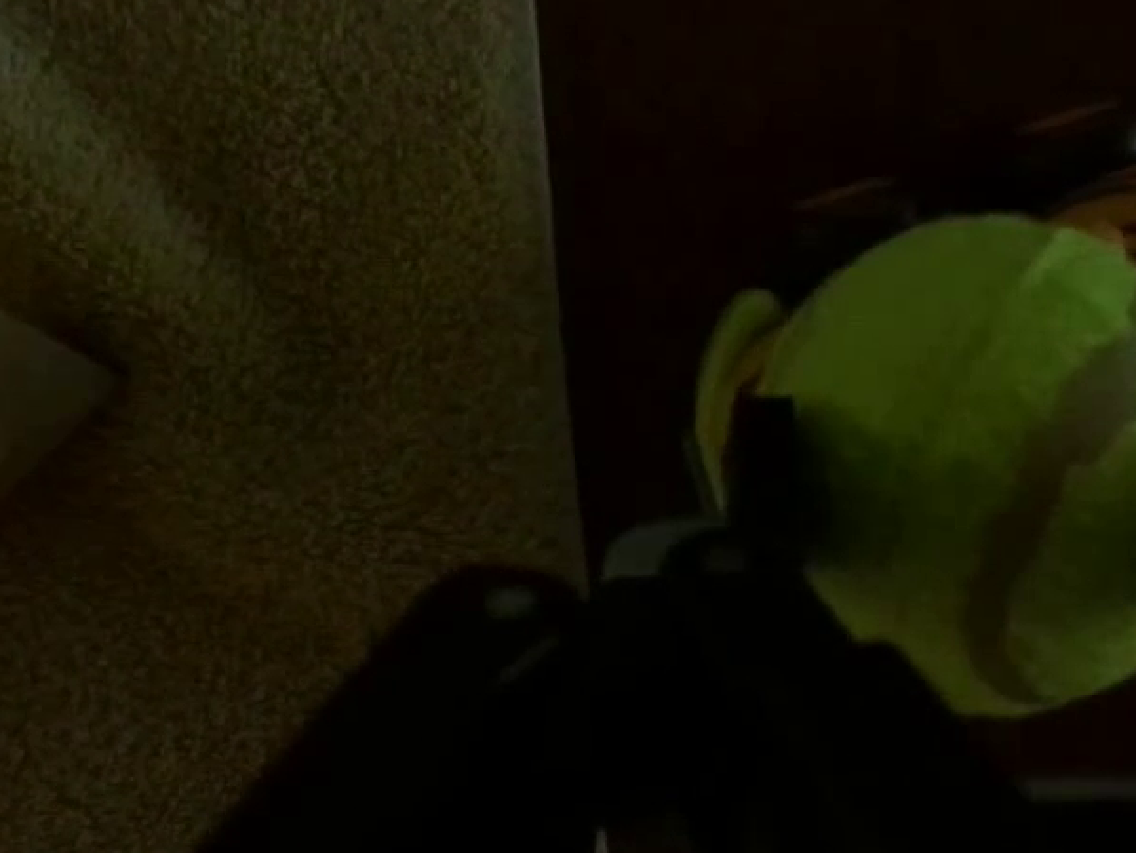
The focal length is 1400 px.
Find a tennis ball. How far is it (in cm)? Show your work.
Pixel: (1007, 381)
Edge pixels: (950, 219), (1084, 696)
Span in the image = sqrt((1084 - 950)**2 + (696 - 219)**2) = 495 px
True span ~ 5.9 cm
Distance from the camera = focal length * true span / span in the image = 1400 * 5.9 / 495 = 16.7 cm
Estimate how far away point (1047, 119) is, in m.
0.266
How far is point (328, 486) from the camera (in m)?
0.255
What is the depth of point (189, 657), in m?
0.258
